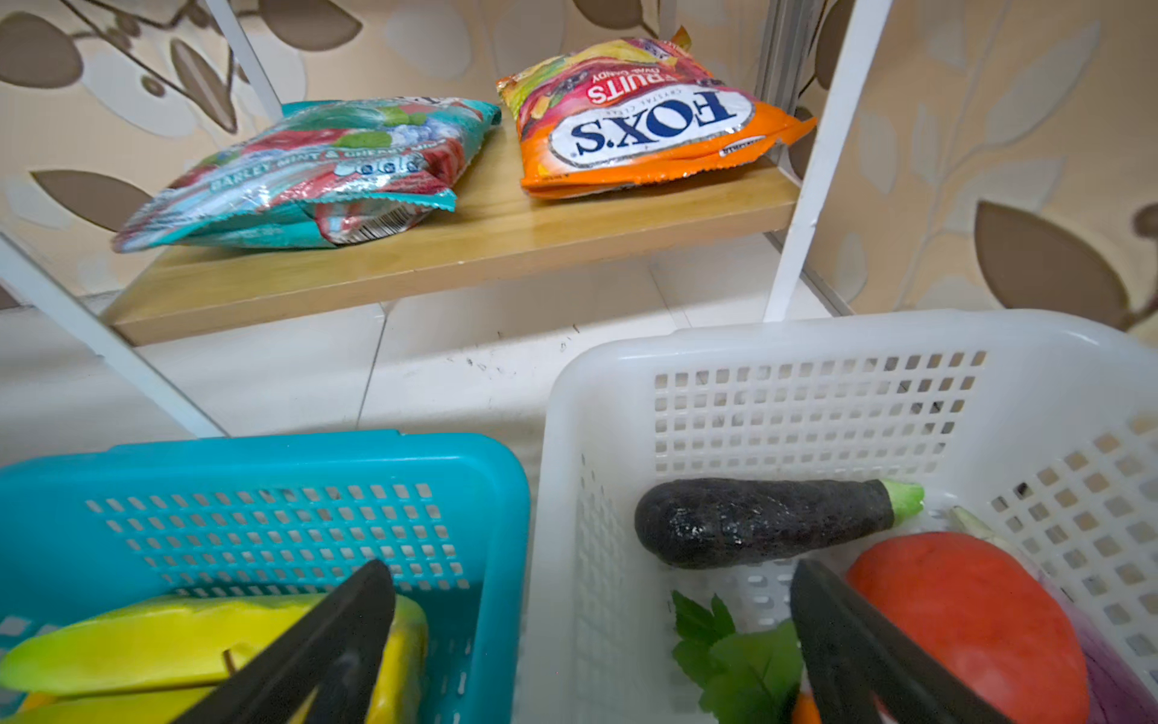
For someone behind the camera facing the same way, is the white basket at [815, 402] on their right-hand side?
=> yes
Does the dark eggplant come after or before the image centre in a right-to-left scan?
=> before
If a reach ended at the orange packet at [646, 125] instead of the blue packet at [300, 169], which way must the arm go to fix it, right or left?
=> left
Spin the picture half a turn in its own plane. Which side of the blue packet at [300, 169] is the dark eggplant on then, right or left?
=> left
